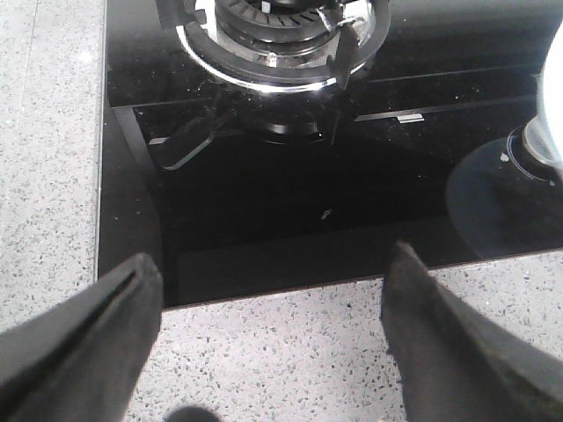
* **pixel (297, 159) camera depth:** 30.9 cm
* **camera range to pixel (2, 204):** 28.5 cm
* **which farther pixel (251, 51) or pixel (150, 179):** pixel (251, 51)
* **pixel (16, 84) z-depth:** 33.6 cm
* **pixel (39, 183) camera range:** 29.4 cm
